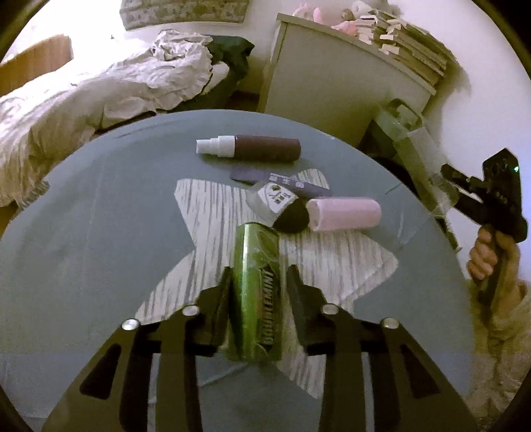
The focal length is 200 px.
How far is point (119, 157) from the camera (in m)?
0.16
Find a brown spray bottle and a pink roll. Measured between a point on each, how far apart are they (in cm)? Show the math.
Brown spray bottle: at (256, 149), depth ≈ 19.1 cm
Pink roll: at (343, 214), depth ≈ 15.3 cm
Offset in the image plane ≈ 9.7 cm
Depth offset = 19.1 - 15.3 = 3.8 cm
Straight-line distance = sqrt(offset in the image plane^2 + depth offset^2) = sqrt(9.7^2 + 3.8^2) = 10.4 cm
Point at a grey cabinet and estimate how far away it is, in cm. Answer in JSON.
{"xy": [332, 73], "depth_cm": 47.0}
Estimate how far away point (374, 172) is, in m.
0.24
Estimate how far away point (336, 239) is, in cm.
16.5
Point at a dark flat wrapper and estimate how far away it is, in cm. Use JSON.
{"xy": [282, 181], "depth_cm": 18.2}
